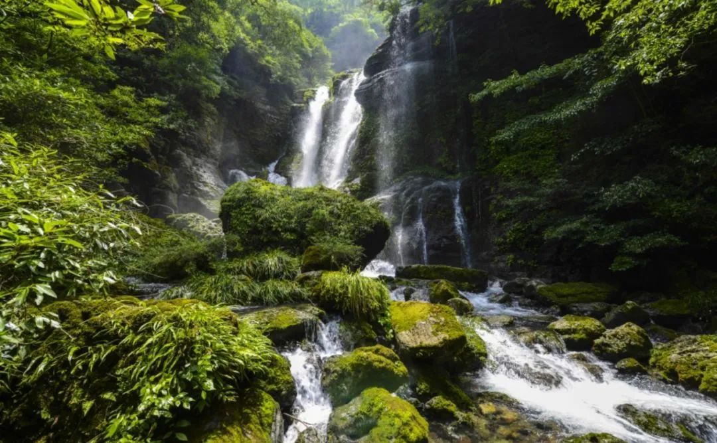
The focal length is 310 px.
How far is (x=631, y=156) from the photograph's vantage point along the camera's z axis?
400 inches

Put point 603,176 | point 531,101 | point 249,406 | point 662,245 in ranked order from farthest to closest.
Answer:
point 531,101 > point 603,176 > point 662,245 > point 249,406

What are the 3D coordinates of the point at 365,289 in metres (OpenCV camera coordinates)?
(0.12, 1.21, 5.46)

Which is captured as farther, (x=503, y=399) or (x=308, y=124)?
(x=308, y=124)

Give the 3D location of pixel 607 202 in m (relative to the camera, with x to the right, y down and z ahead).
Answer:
(7.05, -0.54, 8.69)

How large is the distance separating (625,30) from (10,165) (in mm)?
9449

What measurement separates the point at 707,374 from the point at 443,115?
15.7 metres

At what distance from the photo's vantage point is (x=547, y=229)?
1013 centimetres

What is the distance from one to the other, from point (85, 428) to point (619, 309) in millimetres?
9188

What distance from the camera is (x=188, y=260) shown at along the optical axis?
7.22 metres

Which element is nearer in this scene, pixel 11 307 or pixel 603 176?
pixel 11 307

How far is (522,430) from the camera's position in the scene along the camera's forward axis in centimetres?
388

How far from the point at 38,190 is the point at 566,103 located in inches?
540

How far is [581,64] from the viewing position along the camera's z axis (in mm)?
10312

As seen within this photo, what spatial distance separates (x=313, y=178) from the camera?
20.7 meters

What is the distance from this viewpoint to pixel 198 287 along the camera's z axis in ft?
20.1

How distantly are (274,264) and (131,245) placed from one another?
4.04m

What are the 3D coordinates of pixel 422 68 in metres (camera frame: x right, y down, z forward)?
(3.83, -9.14, 18.39)

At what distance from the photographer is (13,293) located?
5.94 feet

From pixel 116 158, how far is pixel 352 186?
1068 centimetres

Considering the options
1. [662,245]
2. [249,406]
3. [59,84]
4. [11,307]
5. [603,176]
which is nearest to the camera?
[11,307]

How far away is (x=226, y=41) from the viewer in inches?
770
